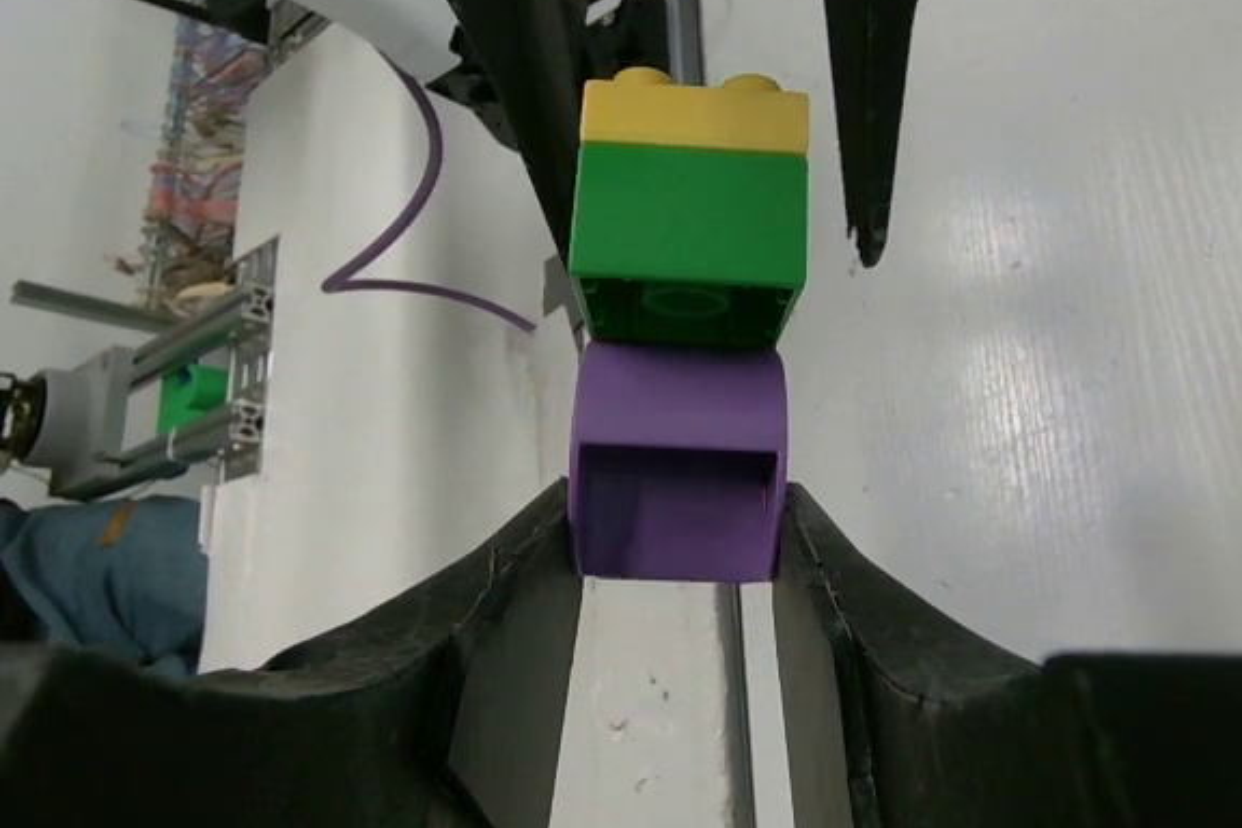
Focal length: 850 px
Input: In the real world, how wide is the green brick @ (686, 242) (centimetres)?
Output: 3.1 centimeters wide.
